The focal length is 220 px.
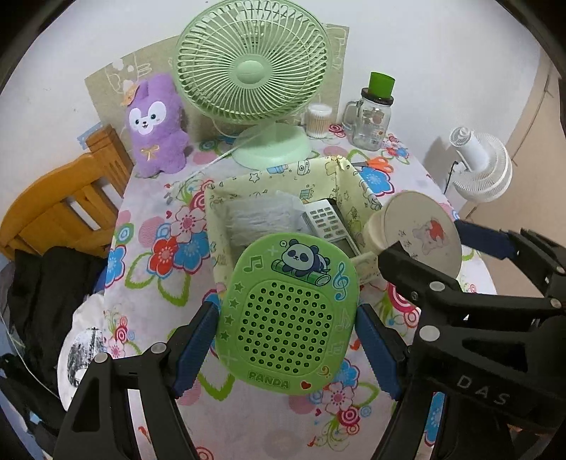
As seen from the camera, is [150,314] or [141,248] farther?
[141,248]

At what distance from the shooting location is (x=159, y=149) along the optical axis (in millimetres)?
351

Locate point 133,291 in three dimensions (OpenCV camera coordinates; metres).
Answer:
(-0.239, 0.070, 0.278)

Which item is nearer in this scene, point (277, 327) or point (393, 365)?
point (393, 365)

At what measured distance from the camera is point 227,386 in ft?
0.726

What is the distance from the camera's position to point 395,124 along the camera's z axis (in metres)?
0.546

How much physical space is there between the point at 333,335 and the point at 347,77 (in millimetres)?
566

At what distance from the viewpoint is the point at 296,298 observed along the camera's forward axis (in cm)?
11.5

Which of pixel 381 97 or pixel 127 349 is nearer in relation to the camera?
pixel 127 349

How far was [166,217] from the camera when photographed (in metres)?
0.348

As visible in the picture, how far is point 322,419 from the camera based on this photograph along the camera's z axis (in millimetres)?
200

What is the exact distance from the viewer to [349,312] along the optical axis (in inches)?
4.41

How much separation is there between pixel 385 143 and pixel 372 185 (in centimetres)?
18.9

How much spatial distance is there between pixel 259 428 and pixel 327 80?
2.190ft

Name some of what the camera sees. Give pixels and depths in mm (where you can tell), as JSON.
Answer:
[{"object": "white remote", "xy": [323, 220], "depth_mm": 307}, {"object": "round case", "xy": [421, 230], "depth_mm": 122}, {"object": "wooden chair", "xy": [59, 209]}, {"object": "green panda speaker", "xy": [288, 312], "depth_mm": 111}, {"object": "yellow patterned box", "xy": [269, 176], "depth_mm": 266}, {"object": "crumpled plastic bag", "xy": [261, 218], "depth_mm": 253}]

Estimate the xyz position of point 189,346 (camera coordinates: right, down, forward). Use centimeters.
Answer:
(-4.0, 4.1, 7.7)

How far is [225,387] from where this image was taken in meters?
0.220

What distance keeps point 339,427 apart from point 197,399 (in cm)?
18.1
